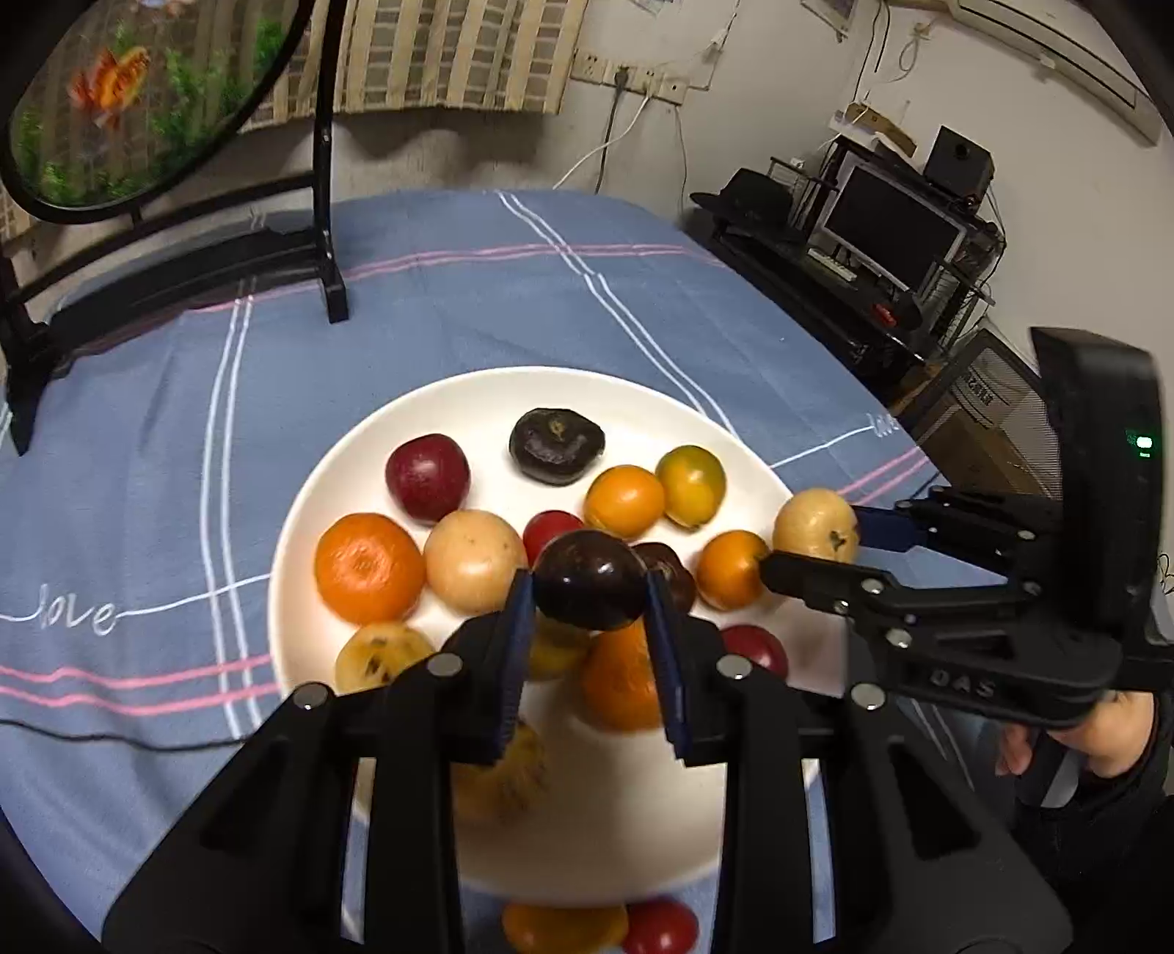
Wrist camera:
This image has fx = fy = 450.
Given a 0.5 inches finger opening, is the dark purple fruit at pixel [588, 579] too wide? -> Yes
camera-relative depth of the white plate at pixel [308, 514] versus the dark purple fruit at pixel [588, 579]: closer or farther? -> Farther
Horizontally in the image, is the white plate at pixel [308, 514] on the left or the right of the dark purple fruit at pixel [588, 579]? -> Left
